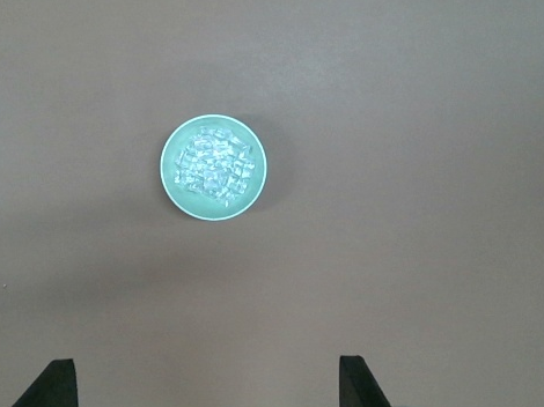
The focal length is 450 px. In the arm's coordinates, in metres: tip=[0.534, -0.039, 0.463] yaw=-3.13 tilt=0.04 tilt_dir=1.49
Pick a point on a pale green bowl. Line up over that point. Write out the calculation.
Pale green bowl: at (195, 204)
Spot straight below the gripper: (227, 195)
Offset right in the image ≈ -0.043 m
Offset up in the image ≈ -0.011 m
Image right, in the arm's axes = (cos(yaw), sin(yaw)) = (cos(-3.13), sin(-3.13)) = (-1.000, -0.012)
Image up, in the arm's axes = (-sin(yaw), cos(yaw)) = (0.012, -1.000)
Move = offset right × image right + offset up × image up = -0.043 × (-1.000, -0.012) + (-0.011) × (0.012, -1.000) = (0.043, 0.012) m
New position = tip + move = (0.534, -0.039) + (0.043, 0.012) = (0.577, -0.027) m
Length of the move = √(0.043² + 0.012²) = 0.045 m
Lined up to begin with (within 0.02 m)? 0.045 ≥ 0.02, so no
